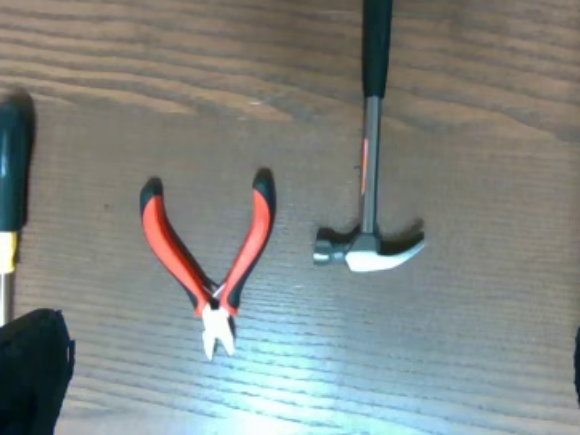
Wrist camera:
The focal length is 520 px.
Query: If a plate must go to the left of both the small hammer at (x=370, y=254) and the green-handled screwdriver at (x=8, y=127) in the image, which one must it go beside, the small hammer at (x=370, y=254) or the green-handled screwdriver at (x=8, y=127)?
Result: the green-handled screwdriver
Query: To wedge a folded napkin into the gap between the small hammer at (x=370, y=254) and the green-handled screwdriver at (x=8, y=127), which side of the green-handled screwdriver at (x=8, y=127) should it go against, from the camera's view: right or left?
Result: right
